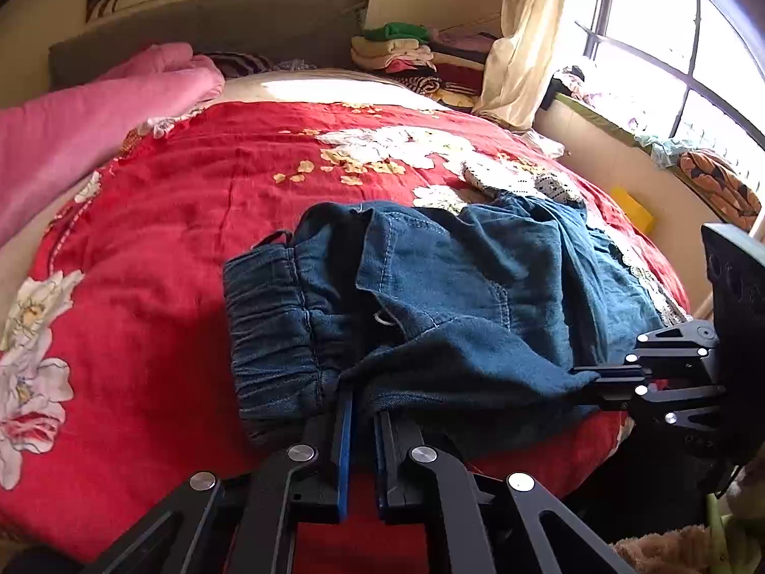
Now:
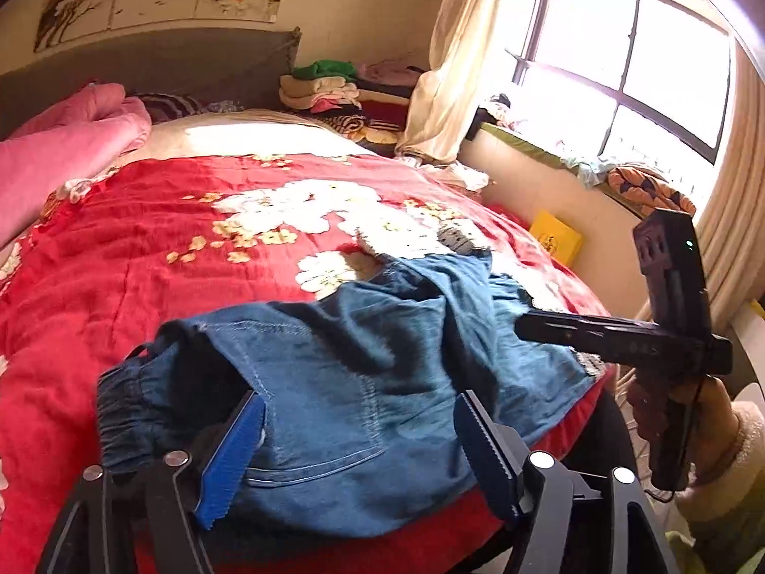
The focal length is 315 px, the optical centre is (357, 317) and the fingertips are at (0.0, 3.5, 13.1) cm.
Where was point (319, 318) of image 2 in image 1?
[457, 222]
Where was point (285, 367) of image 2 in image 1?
[427, 264]
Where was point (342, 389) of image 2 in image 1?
[478, 293]
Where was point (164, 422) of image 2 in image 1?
[323, 307]
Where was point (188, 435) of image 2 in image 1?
[351, 323]
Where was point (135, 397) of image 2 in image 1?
[290, 277]
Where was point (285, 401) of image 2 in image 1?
[428, 298]
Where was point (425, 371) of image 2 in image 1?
[553, 282]
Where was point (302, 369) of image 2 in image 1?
[442, 269]
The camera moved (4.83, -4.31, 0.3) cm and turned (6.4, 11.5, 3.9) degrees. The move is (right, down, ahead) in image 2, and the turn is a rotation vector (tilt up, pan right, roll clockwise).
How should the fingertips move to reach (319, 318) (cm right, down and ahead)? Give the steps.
In image 1: (457, 222)
Lens distortion: too large to triangulate
Estimated depth: about 21.9 cm
Right of the camera = (x - centre x) * depth / focal length = (319 - 357) * 21.9 / 315 = -2.6 cm
Down from the camera = (y - centre y) * depth / focal length = (318 - 317) * 21.9 / 315 = 0.1 cm
From the fingertips = (right, down, depth) - fingertips = (-2.6, 0.1, 21.9) - (0.0, 3.5, 13.1) = (-2.6, -3.4, 8.8) cm
Between the fingers? no
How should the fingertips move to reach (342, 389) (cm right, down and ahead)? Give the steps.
In image 1: (478, 293)
Lens distortion: too large to triangulate
Estimated depth: about 20.5 cm
Right of the camera = (x - centre x) * depth / focal length = (342 - 357) * 20.5 / 315 = -1.0 cm
Down from the camera = (y - centre y) * depth / focal length = (389 - 317) * 20.5 / 315 = 4.7 cm
From the fingertips = (right, down, depth) - fingertips = (-1.0, 4.7, 20.5) - (0.0, 3.5, 13.1) = (-1.0, 1.2, 7.4) cm
Between the fingers? no
